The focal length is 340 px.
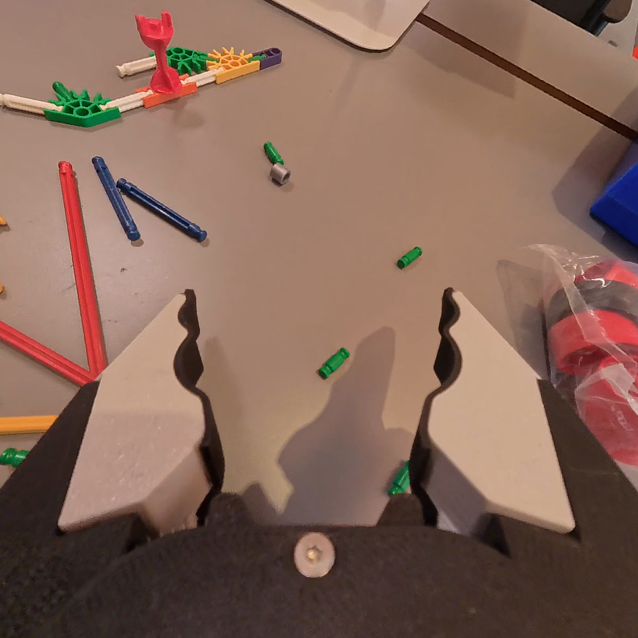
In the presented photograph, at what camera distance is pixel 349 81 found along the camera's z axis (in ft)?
0.885

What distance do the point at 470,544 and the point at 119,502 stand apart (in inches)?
2.28

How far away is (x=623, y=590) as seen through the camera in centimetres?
4.9

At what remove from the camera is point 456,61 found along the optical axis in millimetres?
316

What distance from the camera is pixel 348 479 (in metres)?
0.150

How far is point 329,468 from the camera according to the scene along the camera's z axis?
0.495 ft

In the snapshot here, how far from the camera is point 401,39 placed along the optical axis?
1.021 ft

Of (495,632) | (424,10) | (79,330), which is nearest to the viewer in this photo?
(495,632)

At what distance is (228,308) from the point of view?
17.2 cm

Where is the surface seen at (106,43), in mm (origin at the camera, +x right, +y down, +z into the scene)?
(-144, -186, 230)

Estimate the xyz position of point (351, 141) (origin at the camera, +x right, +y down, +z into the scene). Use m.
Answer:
(0.022, -0.125, 0.241)

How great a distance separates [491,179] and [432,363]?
16.3 cm

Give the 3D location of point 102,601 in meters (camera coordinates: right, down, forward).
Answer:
(-0.028, 0.037, 0.044)

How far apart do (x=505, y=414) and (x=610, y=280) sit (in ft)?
0.496

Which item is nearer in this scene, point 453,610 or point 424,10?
point 453,610

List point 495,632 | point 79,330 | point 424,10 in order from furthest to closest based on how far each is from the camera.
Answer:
point 424,10
point 79,330
point 495,632

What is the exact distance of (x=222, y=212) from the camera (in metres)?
0.194

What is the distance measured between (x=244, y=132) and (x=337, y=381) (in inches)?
6.82

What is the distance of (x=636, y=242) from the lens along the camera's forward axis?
0.818ft

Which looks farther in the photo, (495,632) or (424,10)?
(424,10)

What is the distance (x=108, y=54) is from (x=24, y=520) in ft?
0.935

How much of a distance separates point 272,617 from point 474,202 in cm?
25.9
